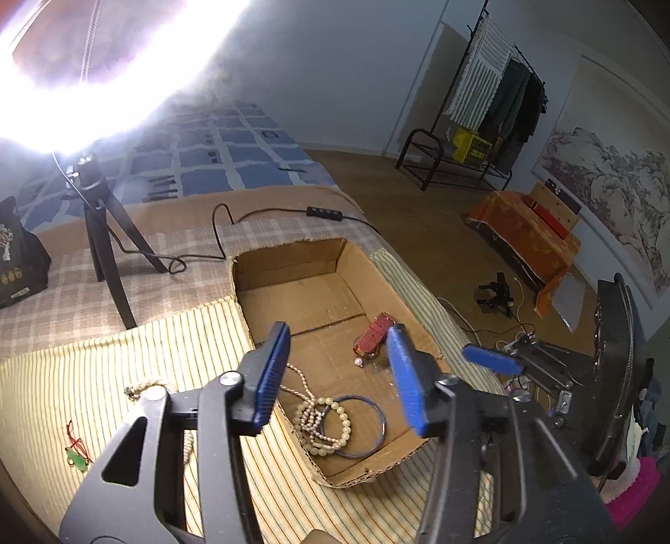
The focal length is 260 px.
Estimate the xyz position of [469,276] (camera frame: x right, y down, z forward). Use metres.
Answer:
(0.638, 0.023, 1.114)

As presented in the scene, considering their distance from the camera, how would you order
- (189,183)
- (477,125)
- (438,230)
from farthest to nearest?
(477,125)
(438,230)
(189,183)

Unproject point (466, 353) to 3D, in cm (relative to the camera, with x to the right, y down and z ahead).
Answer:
(11.4, 7.2, 19.8)

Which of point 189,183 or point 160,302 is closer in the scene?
point 160,302

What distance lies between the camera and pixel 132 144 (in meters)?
0.560

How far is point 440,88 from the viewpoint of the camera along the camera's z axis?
1.644 metres

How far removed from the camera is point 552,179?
202.9 centimetres

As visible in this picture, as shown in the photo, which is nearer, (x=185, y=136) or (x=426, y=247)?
(x=185, y=136)

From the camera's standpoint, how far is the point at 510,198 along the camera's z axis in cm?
133.7

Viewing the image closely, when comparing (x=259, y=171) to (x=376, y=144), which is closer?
(x=259, y=171)

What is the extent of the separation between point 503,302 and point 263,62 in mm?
1718

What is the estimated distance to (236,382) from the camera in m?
0.075

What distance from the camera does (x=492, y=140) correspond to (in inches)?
68.62

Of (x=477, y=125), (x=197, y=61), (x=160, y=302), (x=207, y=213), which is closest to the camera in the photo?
(x=160, y=302)

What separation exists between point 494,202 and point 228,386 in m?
1.656

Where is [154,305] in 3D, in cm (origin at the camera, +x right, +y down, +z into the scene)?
(-22.5, 4.4, 26.7)

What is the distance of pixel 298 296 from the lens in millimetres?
337

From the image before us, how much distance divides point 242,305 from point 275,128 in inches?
34.13

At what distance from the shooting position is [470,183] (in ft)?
7.514

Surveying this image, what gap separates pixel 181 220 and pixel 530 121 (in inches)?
101.72

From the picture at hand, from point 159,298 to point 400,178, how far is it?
5.715 feet

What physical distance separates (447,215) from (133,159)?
1.631m

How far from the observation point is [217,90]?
72.4cm
